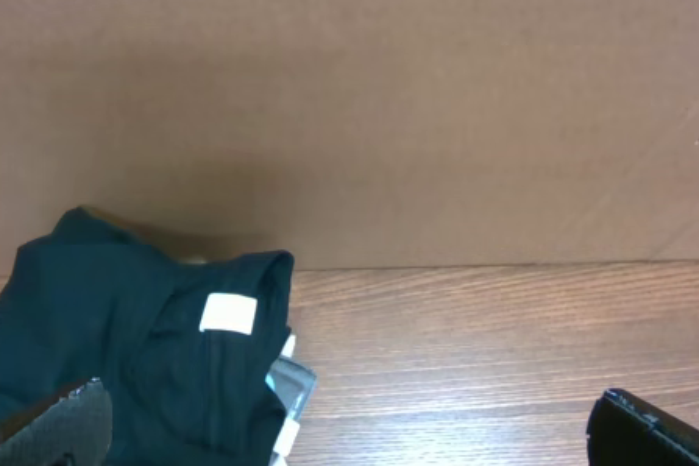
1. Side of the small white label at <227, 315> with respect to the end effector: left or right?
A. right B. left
B. left
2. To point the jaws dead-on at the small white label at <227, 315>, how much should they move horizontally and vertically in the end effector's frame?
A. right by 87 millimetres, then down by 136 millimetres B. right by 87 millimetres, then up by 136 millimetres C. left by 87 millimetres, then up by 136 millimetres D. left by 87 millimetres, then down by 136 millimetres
D. left by 87 millimetres, then down by 136 millimetres
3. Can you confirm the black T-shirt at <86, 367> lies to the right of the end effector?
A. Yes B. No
B. No
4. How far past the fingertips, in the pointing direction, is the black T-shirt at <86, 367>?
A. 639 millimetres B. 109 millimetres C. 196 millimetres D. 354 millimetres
C. 196 millimetres
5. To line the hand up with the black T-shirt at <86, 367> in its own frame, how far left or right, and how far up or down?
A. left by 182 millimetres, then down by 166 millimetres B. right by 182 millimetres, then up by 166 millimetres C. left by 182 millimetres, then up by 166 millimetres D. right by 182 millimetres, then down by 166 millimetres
A. left by 182 millimetres, then down by 166 millimetres
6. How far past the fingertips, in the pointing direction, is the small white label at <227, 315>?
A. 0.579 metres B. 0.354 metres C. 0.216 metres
C. 0.216 metres
